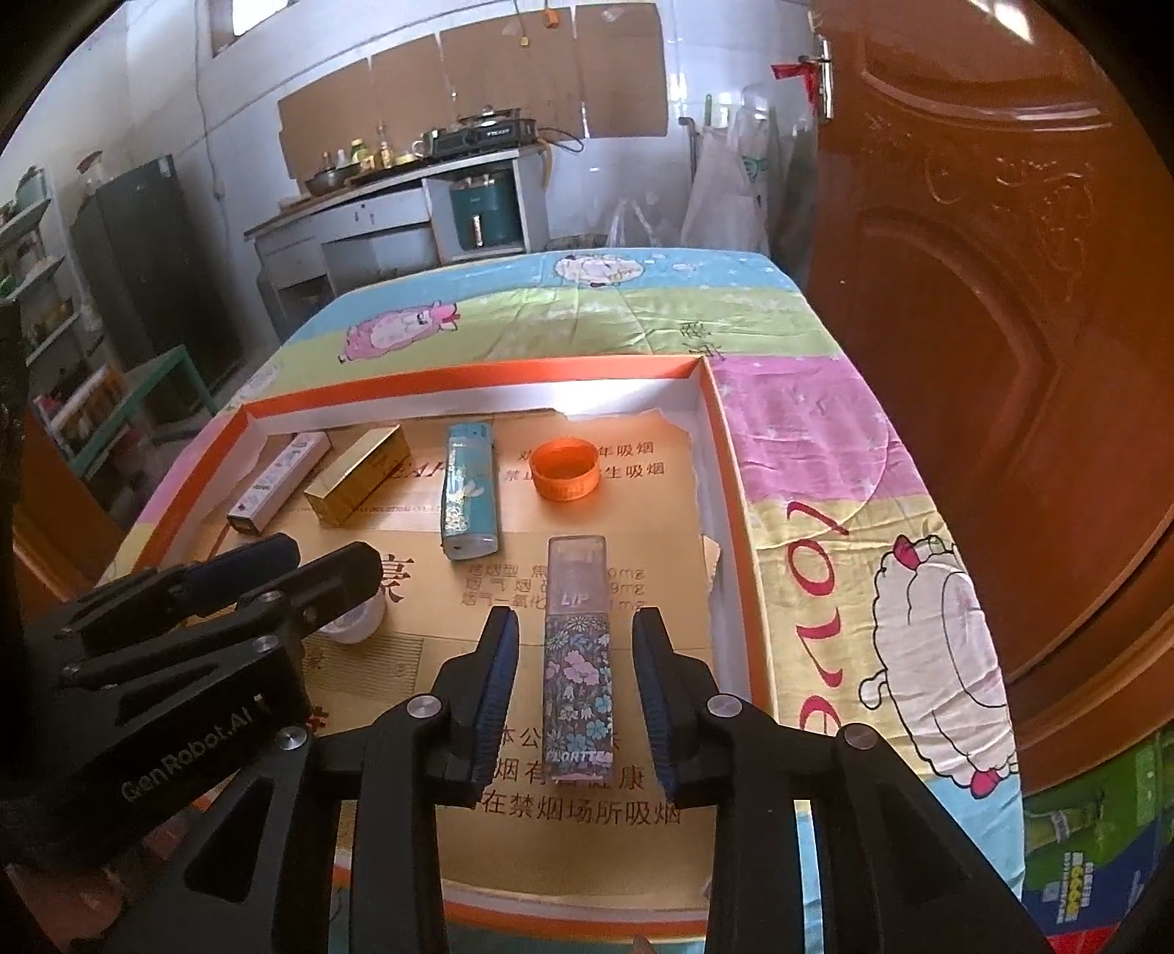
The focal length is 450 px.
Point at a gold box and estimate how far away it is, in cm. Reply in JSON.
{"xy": [368, 461], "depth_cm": 20.6}
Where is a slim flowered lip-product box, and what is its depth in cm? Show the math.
Pixel: (577, 680)
Edges: (544, 658), (609, 658)
Size in pixels = 609 - 544 = 65 px
Real size ≈ 1.9 cm
Distance = focal length × real size / size in pixels = 450 × 1.9 / 65 = 13.2 cm
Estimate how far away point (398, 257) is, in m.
1.649
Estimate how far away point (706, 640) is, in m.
0.144
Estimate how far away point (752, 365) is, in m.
0.264
